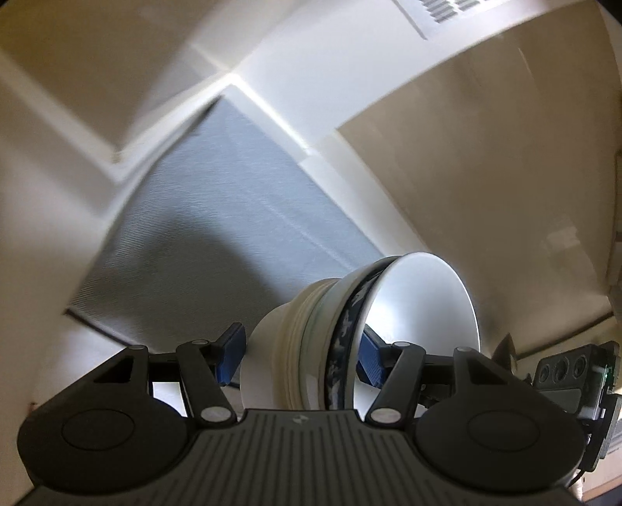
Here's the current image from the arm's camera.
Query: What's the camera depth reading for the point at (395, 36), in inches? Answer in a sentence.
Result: The point at (395, 36) sits 9 in from the camera.
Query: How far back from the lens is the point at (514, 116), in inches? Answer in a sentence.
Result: The distance from the camera to the point at (514, 116) is 15 in.
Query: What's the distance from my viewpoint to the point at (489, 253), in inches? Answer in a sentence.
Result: The distance between the camera and the point at (489, 253) comes out to 25 in.
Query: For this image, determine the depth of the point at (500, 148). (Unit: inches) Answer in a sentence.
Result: From the lens, the point at (500, 148) is about 17 in away.
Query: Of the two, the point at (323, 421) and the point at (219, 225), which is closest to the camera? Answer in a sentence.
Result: Comparing the point at (323, 421) and the point at (219, 225), the smaller distance from the camera belongs to the point at (323, 421).
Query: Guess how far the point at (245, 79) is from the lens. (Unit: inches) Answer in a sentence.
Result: The z-distance from the camera to the point at (245, 79) is 11 in.
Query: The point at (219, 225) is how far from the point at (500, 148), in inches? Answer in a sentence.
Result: distance from the point at (500, 148) to the point at (219, 225) is roughly 20 in
